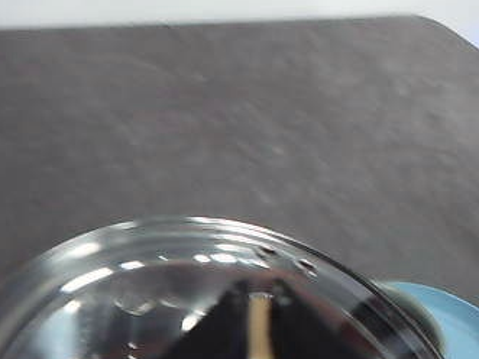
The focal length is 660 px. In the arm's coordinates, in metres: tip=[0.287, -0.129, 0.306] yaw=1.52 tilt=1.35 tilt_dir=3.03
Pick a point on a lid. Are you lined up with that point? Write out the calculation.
Lid: at (93, 311)
Spot straight below the gripper: below the picture
Error right in the picture: about -0.045 m
Error up in the picture: about 0.153 m
Picture right, in the arm's axes = (cos(yaw), sin(yaw)) = (cos(1.52), sin(1.52)) = (0.051, 0.999)
Picture up, in the arm's axes = (-sin(yaw), cos(yaw)) = (-0.999, 0.051)
Move = error right * picture right + error up * picture up = -0.045 * (0.051, 0.999) + 0.153 * (-0.999, 0.051) = (-0.155, -0.037) m
New position = tip + move = (0.287, -0.129) + (-0.155, -0.037) = (0.132, -0.166) m
Length of the move = sqrt((-0.155)^2 + (-0.037)^2) = 0.159 m
Lined up (within 0.02 m)? 0.159 >= 0.02, so no
